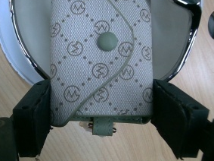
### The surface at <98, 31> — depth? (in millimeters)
Roughly 85 millimeters

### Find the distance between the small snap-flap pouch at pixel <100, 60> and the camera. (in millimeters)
Roughly 84 millimeters

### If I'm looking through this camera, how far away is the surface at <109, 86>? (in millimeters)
Roughly 86 millimeters

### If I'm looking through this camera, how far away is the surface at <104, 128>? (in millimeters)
Roughly 89 millimeters

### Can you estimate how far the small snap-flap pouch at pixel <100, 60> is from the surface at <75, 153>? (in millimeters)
Roughly 158 millimeters

